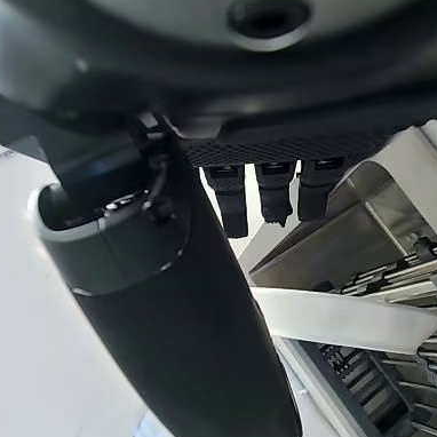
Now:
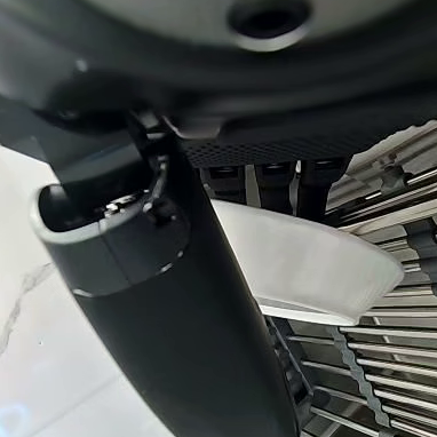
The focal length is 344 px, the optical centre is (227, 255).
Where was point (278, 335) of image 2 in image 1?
[372, 359]
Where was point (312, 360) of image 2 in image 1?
[406, 380]
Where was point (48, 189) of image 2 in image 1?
on the gripper
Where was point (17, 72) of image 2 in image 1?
on the gripper
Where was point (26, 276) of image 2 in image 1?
hidden
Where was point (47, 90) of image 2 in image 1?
on the gripper
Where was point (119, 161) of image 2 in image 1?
on the gripper
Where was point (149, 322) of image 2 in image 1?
on the gripper
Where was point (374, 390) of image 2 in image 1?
out of view
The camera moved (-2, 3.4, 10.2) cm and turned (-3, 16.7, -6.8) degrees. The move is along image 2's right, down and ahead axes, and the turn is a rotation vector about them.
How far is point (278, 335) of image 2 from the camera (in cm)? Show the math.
Same point in image 1: (372, 359)
Lens distortion: small
With the camera's turn undone = (372, 359) rotated by (3, -16.7, 6.8) degrees = (252, 343)
Disparity in x = 252 - 278 = -26 px
Pixels from centre = 252 - 227 = 25 px
Depth = (focal length · move right - pixels from centre · move ahead) / disparity = (344 · (-2) - 25 · 10.2) / (-26) = (-688 - 255) / (-26) = -943 / (-26) = 36.3 cm
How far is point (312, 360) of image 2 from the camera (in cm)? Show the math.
Same point in image 1: (406, 380)
Lens distortion: small
With the camera's turn undone = (406, 380) rotated by (3, -16.7, 6.8) degrees = (278, 362)
Disparity in x = 278 - 312 = -34 px
Pixels from centre = 278 - 227 = 51 px
Depth = (focal length · move right - pixels from centre · move ahead) / disparity = (344 · (-2) - 51 · 10.2) / (-34) = (-688 - 520.2) / (-34) = -1208.2 / (-34) = 35.5 cm
